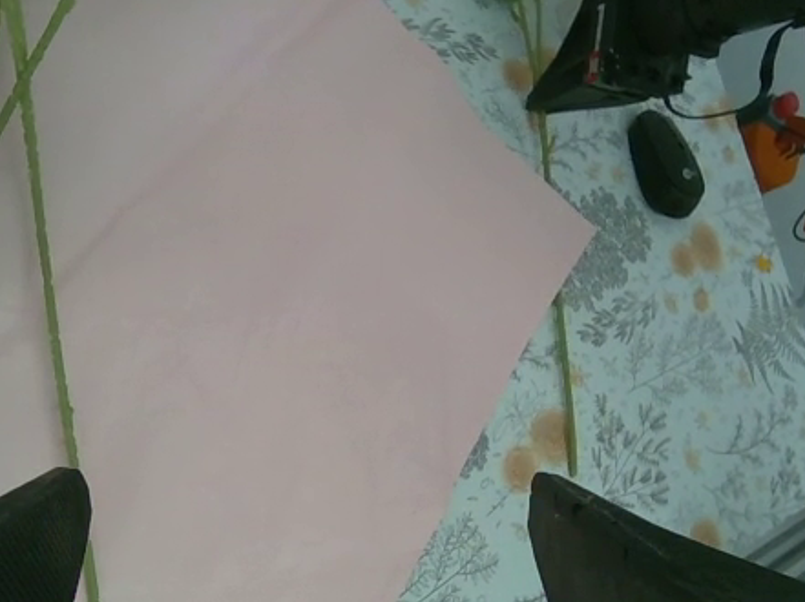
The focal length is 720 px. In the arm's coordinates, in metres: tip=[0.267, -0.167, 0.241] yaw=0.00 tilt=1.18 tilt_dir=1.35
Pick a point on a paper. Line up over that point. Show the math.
Paper: pixel (303, 292)
Spot straight below the gripper: (88, 539)
Gap right in the picture ≈ 0.114 m
Gap up in the picture ≈ 0.147 m
Picture right, in the arm's axes = (cos(yaw), sin(yaw)) = (cos(0.00), sin(0.00)) = (1.000, 0.000)
Picture up, in the arm's axes = (-sin(yaw), cos(yaw)) = (0.000, 1.000)
Move = gap right × picture right + gap up × picture up = 0.114 × (1.000, 0.000) + 0.147 × (0.000, 1.000) = (0.114, 0.147) m
Target = tip + move = (0.267, -0.167) + (0.114, 0.147) = (0.381, -0.020) m
Length of the move = √(0.114² + 0.147²) = 0.186 m
Lined up before moving (within 0.02 m)? 0.186 ≥ 0.02, so no
